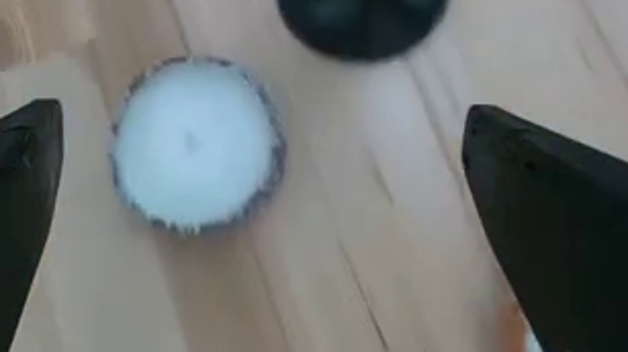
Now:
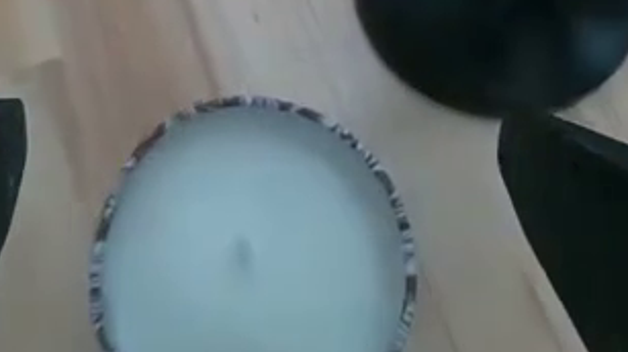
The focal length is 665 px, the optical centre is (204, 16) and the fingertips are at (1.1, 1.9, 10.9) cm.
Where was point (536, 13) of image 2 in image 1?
out of view
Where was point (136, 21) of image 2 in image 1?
[138, 12]
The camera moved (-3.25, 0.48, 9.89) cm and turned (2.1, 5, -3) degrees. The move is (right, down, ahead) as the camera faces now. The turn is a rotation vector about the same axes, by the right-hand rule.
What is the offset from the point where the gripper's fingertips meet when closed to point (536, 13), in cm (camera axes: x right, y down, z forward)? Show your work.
In image 1: out of view, so can't triangulate
Estimated depth ≈ 14.9 cm
Right of the camera = (x − centre x) × depth / focal length = (536 − 204) × 14.9 / 665 = 7.4 cm
Down from the camera = (y − centre y) × depth / focal length = (13 − 16) × 14.9 / 665 = -0.1 cm
From the fingertips = (right, down, depth) − fingertips = (7.4, -0.1, 14.9) − (1.1, 1.9, 10.9) = (6.3, -2.0, 4.0) cm
If I closed now, would that point be between the fingertips? no
